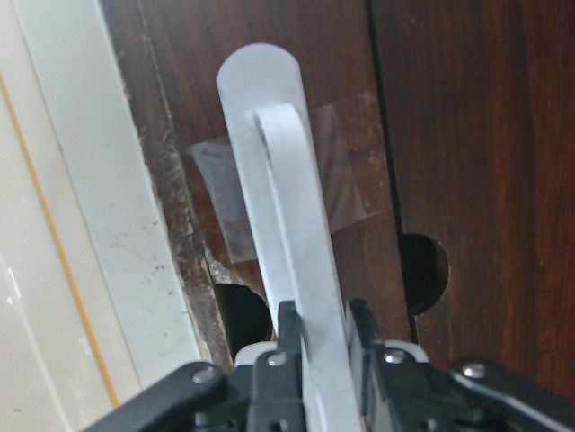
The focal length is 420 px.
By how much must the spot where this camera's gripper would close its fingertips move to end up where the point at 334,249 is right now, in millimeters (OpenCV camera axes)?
(5, -24, 14)

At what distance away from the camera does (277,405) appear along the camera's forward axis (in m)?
0.083

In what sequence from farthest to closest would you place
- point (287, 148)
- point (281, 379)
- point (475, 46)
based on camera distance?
point (475, 46) > point (287, 148) > point (281, 379)

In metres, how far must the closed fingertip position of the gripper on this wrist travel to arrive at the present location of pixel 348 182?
0.053

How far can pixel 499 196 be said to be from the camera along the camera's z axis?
0.181m

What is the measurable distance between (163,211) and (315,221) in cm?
6.2

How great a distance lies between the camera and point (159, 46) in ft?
0.479

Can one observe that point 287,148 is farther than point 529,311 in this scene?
No

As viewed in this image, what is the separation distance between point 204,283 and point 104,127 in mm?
69

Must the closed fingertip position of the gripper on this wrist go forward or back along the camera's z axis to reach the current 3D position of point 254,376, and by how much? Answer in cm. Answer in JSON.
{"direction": "back", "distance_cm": 5.7}

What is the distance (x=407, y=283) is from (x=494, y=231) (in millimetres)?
44

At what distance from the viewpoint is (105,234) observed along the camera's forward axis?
16.2 cm

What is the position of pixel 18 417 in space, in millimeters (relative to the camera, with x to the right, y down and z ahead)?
(-115, 84, 174)

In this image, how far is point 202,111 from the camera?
153 mm

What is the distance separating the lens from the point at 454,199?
17.8cm

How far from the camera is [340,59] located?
0.157 meters

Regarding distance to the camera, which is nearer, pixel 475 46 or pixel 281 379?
pixel 281 379

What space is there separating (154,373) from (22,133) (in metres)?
0.107

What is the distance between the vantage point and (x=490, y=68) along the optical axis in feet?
0.552

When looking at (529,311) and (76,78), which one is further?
(529,311)

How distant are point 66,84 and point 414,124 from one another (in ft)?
0.429

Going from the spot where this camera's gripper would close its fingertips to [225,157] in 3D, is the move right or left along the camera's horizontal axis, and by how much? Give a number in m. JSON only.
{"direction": "left", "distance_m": 0.037}

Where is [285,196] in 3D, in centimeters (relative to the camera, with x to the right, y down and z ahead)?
(-0.3, -0.6, 13.5)

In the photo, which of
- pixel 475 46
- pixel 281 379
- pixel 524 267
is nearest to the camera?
pixel 281 379

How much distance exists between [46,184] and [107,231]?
0.027 m

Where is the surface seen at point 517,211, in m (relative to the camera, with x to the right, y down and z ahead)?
(0.098, -0.002, 0.184)

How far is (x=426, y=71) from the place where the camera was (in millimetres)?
164
